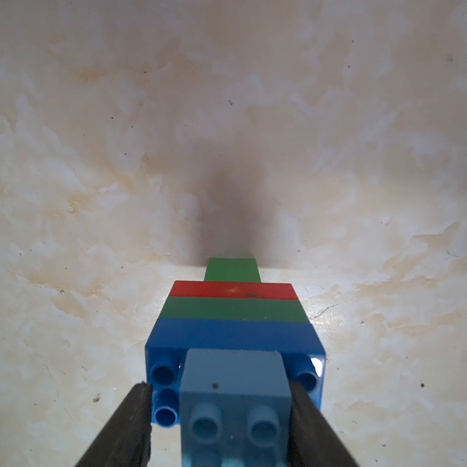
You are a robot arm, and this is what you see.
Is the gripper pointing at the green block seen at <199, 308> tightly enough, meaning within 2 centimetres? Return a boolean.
true

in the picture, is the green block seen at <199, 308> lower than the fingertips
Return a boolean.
False.

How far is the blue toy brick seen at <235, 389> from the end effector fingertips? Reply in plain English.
The gap from the gripper tips to the blue toy brick seen at <235, 389> is around 2 centimetres.

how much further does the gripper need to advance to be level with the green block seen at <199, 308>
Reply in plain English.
Measured along the approach axis, the fingertips are short of the green block seen at <199, 308> by 4 centimetres.

